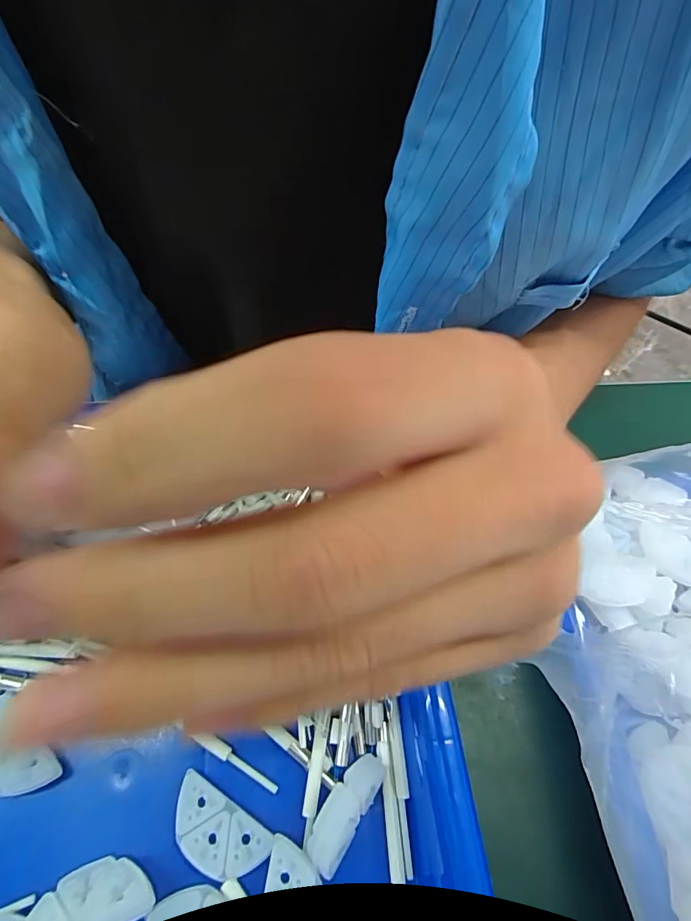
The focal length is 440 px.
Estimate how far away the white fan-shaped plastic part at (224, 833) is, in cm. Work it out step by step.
Edges: (180, 788), (267, 858)
True size ≈ 3.9 cm
Size in the image = √((267 − 180)² + (858 − 788)²) = 112 px
Depth = focal length × true size ÷ size in the image = 440 × 3.9 ÷ 112 = 15.3 cm
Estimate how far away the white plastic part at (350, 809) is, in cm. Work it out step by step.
Edges: (373, 755), (313, 867)
True size ≈ 4.5 cm
Size in the image = √((373 − 313)² + (867 − 755)²) = 127 px
Depth = focal length × true size ÷ size in the image = 440 × 4.5 ÷ 127 = 15.6 cm
